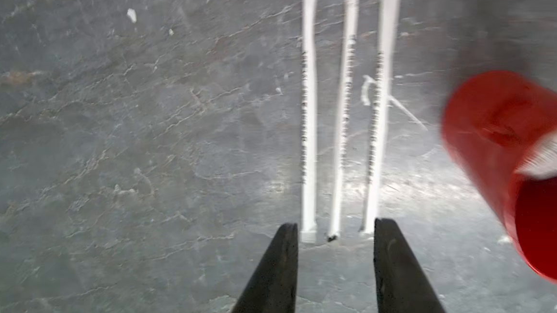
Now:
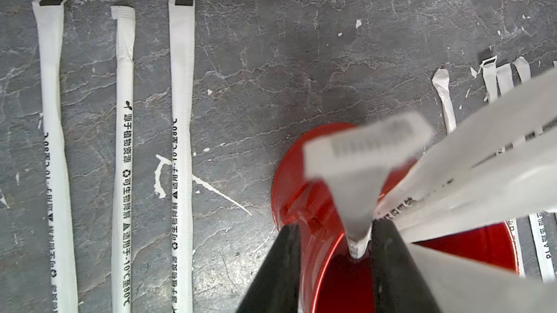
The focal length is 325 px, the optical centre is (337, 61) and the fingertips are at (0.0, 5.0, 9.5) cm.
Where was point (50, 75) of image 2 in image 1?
[308, 13]
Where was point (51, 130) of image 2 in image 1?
[308, 50]
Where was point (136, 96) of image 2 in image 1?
[357, 32]
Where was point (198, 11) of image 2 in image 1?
out of view
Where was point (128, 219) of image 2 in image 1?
[347, 115]
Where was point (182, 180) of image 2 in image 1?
[383, 95]
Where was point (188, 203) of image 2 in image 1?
[385, 112]
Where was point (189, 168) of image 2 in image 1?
[387, 87]
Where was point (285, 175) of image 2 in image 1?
[456, 103]
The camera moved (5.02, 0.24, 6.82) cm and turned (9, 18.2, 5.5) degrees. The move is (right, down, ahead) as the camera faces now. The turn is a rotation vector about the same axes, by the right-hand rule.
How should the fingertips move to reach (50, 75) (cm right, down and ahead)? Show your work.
Match in image 1: (308, 13)
Lens distortion: small
Corrected for the turn = (308, 13) rotated by (-9, -18.2, -5.5) degrees = (195, 71)
Disparity in x = 195 − 50 = 145 px
Pixels from centre = 195 − 337 = -142 px
Depth = (focal length × move right − pixels from centre × move ahead) ÷ disparity = (325 × 5.02 − (-142) × 6.82) ÷ 145 = (1631.5 − (-968.44)) ÷ 145 = 2599.94 ÷ 145 = 17.9 cm
Right of the camera = (x − centre x) × depth ÷ focal length = (50 − 337) × 17.9 ÷ 325 = -15.8 cm
Down from the camera = (y − centre y) × depth ÷ focal length = (75 − 61) × 17.9 ÷ 325 = 0.8 cm
Offset = (right, down, depth) − fingertips = (-15.8, 0.8, 17.9) − (0.0, 5.0, 9.5) = (-15.8, -4.2, 8.4) cm
Between the fingers? no
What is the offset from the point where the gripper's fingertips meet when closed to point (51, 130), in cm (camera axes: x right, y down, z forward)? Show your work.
Match in image 1: (308, 50)
Lens distortion: small
Corrected for the turn = (308, 50) rotated by (-9, -18.2, -5.5) degrees = (198, 111)
Disparity in x = 198 − 51 = 147 px
Pixels from centre = 198 − 337 = -139 px
Depth = (focal length × move right − pixels from centre × move ahead) ÷ disparity = (325 × 5.02 − (-139) × 6.82) ÷ 147 = (1631.5 − (-947.98)) ÷ 147 = 2579.48 ÷ 147 = 17.5 cm
Right of the camera = (x − centre x) × depth ÷ focal length = (51 − 337) × 17.5 ÷ 325 = -15.4 cm
Down from the camera = (y − centre y) × depth ÷ focal length = (130 − 61) × 17.5 ÷ 325 = 3.7 cm
Offset = (right, down, depth) − fingertips = (-15.4, 3.7, 17.5) − (0.0, 5.0, 9.5) = (-15.4, -1.3, 8.0) cm
Between the fingers? no
